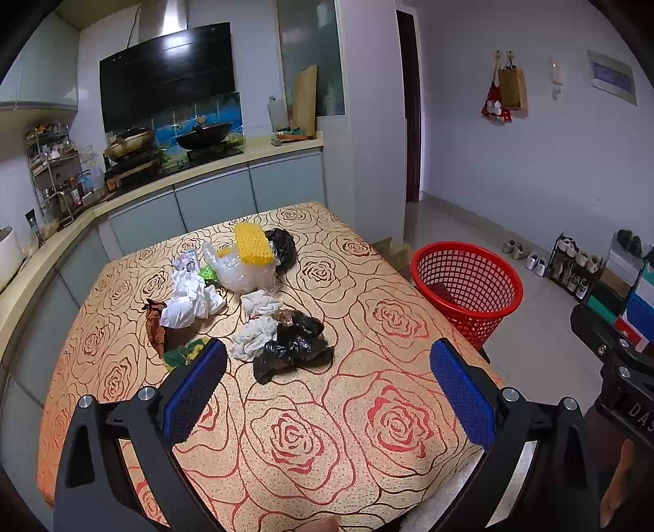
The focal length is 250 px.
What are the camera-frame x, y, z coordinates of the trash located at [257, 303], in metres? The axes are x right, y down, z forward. (-0.082, 0.038, 0.292)
